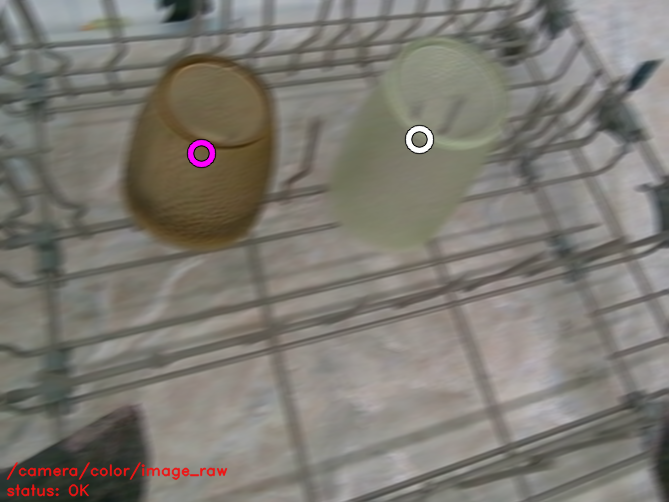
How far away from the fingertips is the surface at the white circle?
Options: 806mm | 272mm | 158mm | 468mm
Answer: 158mm
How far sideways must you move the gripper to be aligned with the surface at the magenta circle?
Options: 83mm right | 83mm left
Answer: 83mm left
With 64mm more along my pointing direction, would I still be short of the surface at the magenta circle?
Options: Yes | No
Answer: Yes
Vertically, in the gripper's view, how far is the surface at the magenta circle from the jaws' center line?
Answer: 7mm up
